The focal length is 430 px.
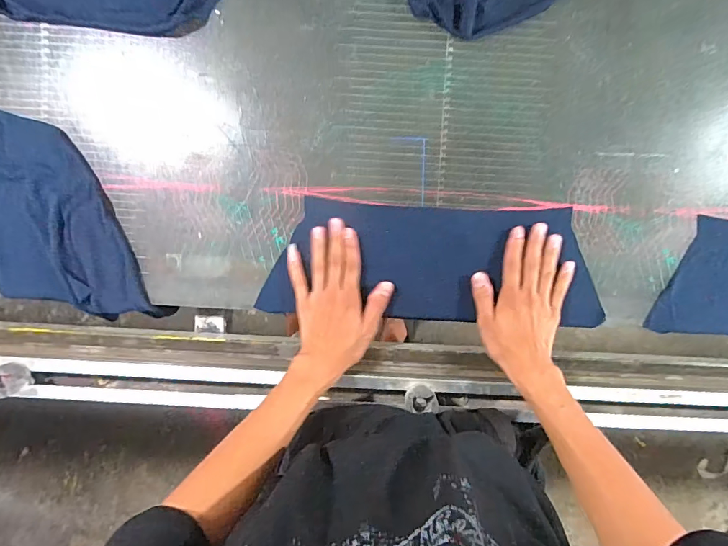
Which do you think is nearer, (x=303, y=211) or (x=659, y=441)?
(x=303, y=211)

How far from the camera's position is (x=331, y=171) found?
0.555 metres

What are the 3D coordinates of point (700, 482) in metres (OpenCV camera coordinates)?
(1.058, 0.659, 1.313)

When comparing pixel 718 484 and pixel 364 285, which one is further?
pixel 718 484

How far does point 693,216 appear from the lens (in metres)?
0.533

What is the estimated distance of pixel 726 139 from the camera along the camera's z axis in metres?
0.526

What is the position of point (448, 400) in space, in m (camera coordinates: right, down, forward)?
(0.114, 0.168, 0.569)

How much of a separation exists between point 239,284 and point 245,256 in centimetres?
3.7

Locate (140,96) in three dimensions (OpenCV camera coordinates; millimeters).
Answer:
(-283, -224, 566)

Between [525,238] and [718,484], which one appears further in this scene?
[718,484]

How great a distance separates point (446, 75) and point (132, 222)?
442 mm

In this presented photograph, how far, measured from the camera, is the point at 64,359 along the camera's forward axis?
1.914 ft

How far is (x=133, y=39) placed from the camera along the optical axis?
1.851 ft

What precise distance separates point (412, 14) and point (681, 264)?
46.8 centimetres

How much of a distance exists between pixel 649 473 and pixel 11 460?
6.839 feet

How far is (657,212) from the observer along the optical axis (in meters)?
0.536

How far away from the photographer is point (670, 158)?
0.532 m

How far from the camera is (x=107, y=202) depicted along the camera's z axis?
1.873 ft

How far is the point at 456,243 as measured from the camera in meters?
0.552

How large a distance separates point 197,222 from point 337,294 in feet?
0.673

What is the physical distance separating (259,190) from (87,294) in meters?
0.257
